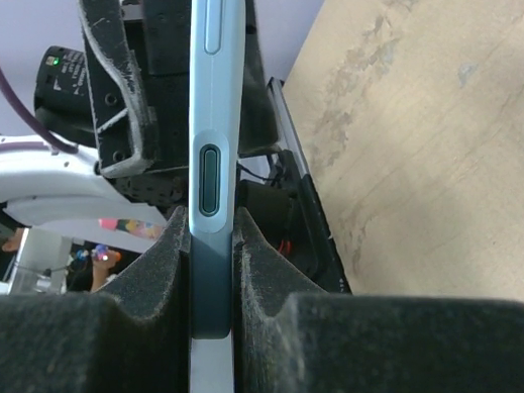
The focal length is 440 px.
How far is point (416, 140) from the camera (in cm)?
32.5
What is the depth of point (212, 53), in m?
0.095
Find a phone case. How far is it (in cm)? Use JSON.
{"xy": [217, 73], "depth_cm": 9.5}
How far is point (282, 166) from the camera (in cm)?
53.3
